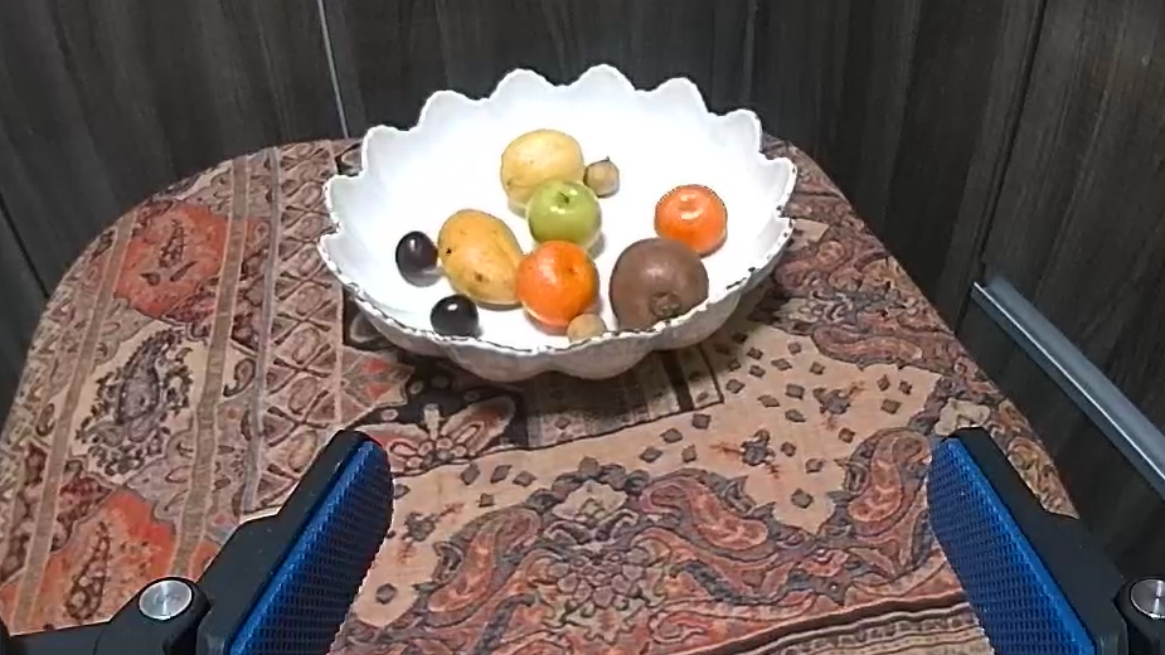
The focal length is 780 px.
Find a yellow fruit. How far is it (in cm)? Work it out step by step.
Location: (542, 163)
Edges: (501, 181), (578, 144)
Apparent size = sqrt((578 - 501)**2 + (181 - 144)**2) = 85 px
True size ~ 5.7 cm
Depth = focal length * true size / apparent size = 780 * 5.7 / 85 = 52.3 cm
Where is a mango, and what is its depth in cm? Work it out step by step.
Location: (479, 253)
Edges: (438, 254), (520, 261)
Apparent size = sqrt((520 - 438)**2 + (261 - 254)**2) = 82 px
True size ~ 4.9 cm
Depth = focal length * true size / apparent size = 780 * 4.9 / 82 = 46.6 cm
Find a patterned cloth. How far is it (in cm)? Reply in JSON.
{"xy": [647, 616], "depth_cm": 30.1}
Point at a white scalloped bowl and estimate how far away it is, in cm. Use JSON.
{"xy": [737, 144], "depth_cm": 51.4}
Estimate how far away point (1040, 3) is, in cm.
44.5
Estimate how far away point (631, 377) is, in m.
0.42
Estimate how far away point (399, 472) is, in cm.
36.3
